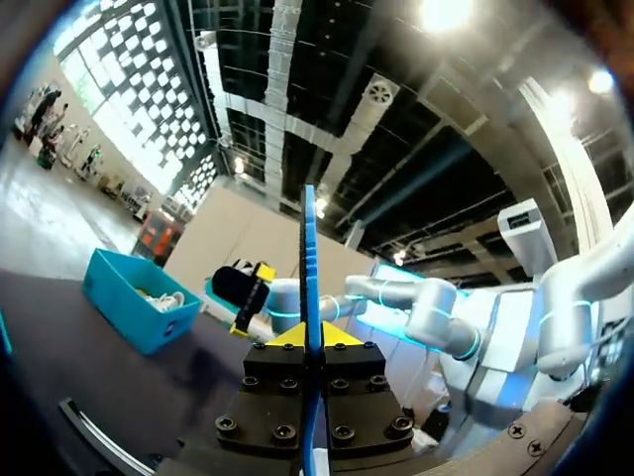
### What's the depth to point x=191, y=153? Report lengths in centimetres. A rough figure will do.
620

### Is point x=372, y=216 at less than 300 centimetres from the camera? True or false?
false

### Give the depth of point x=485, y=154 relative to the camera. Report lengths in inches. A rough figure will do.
101

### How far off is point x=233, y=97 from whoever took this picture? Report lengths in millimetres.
4373

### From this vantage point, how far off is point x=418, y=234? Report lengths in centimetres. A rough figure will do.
585

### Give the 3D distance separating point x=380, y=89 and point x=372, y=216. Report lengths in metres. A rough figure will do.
3.78

